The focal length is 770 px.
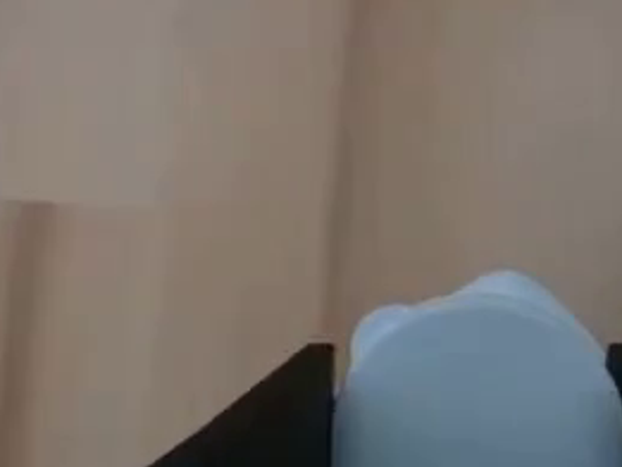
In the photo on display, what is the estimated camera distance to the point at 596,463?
0.296 feet

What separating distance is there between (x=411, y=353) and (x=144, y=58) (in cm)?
13.7

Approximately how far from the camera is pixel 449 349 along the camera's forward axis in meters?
0.095

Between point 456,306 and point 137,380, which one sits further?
point 137,380

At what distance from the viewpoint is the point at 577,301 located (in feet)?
0.575

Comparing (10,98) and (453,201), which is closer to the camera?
(453,201)

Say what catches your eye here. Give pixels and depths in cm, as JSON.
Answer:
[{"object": "white bottle", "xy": [477, 444], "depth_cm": 9.3}]

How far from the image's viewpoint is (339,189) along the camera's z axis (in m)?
0.191

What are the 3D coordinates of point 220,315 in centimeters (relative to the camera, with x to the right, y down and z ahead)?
(-2.1, 2.0, 19.2)

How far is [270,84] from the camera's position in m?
0.198

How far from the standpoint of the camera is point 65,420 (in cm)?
19.5

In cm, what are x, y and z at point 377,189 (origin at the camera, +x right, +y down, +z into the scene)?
(1.7, -1.1, 18.9)

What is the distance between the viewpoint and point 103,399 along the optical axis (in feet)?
0.636

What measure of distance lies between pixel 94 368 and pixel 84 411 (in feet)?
0.035

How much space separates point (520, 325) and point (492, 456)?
0.017 metres

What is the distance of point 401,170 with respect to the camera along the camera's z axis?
0.188 meters

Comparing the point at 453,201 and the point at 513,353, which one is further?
the point at 453,201

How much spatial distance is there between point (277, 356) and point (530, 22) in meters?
0.103
